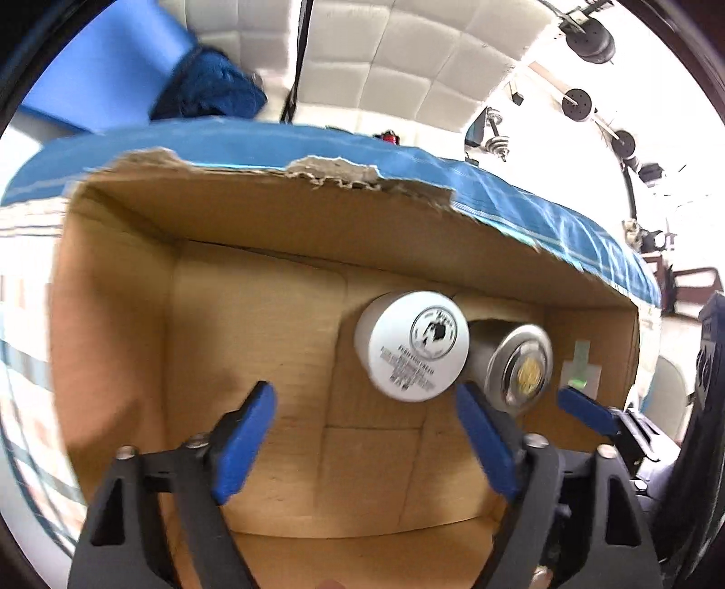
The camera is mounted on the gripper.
How far from the camera would you say the point at [501, 457] is?
Its depth is about 65 millimetres.
Between the point at [469, 411] and the point at [595, 214], which is nearer the lens?
The point at [469, 411].
Nearer to camera: the point at [476, 487], or the point at [389, 72]?
The point at [476, 487] is closer to the camera.
Determine whether the point at [194, 505] is positioned at a distance of less than 20 millimetres from the camera. Return a boolean.
False
